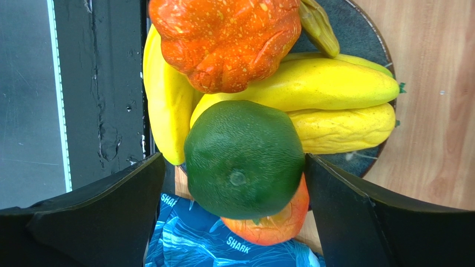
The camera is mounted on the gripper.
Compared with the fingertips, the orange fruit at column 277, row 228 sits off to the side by 3.2 cm to the right.
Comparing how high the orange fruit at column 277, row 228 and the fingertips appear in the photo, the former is lower.
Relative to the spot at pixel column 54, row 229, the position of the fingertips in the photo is higher.
